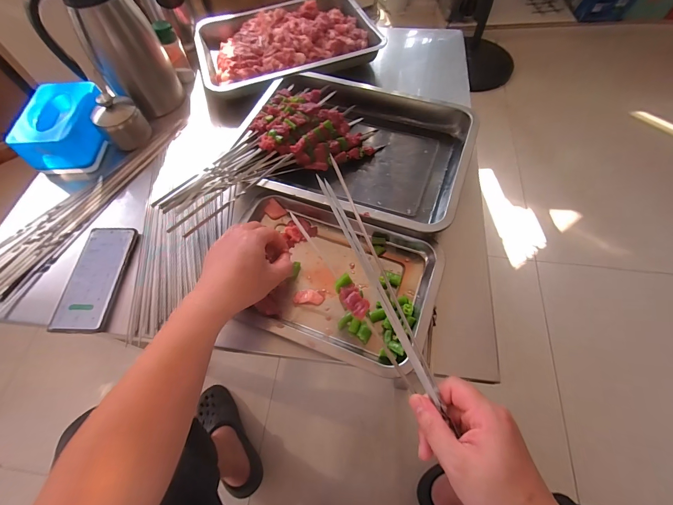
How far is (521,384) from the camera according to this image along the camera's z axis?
95.9 centimetres

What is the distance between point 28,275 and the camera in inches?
19.03

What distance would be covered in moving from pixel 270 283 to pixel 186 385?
14.1 centimetres

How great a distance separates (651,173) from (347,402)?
174.4cm

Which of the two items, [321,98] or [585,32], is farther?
[585,32]

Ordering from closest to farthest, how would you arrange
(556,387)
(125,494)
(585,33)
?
1. (125,494)
2. (556,387)
3. (585,33)

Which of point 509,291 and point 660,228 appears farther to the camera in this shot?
point 660,228

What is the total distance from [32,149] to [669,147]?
7.364 ft

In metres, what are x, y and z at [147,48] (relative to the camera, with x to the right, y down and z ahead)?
(-0.355, -0.382, 0.591)

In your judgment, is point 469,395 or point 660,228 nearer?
point 469,395

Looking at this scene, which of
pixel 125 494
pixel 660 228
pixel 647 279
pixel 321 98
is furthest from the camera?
pixel 660 228

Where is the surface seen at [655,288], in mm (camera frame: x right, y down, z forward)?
(1038, 117, 1023)

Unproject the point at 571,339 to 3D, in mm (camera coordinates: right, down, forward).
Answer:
(709, 263, 949)

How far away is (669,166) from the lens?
1.426 meters

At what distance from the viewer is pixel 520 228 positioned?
1.172 m

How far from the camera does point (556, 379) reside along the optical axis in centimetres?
90.8

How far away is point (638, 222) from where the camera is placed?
1.441 metres

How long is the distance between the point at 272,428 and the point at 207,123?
0.794 metres

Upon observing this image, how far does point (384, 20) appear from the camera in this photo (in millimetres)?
1905

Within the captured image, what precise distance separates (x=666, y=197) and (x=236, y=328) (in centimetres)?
190.5

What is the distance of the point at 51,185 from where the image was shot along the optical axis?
601mm

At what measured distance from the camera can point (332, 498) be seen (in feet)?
2.617

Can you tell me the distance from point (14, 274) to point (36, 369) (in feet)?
2.453
